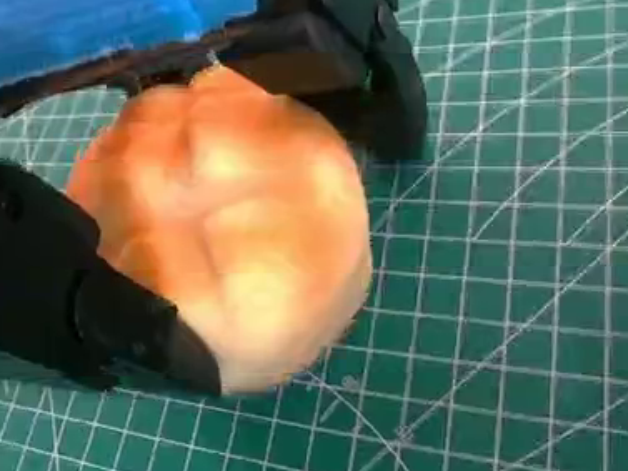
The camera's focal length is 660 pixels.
<question>Based on this photo, what's the distance between the point at x=152, y=290 and the round bun at x=224, y=223, in centimeters? Roughly is fine.</question>
<answer>2 centimeters</answer>
<question>What depth does the camera see the round bun at x=224, y=223 at, in centimeters? Roughly is fine.</question>
<answer>13 centimeters</answer>
<question>For this image, is the camera closer to the point at x=152, y=290 or not, when compared with the point at x=294, y=381?</question>
<answer>yes</answer>
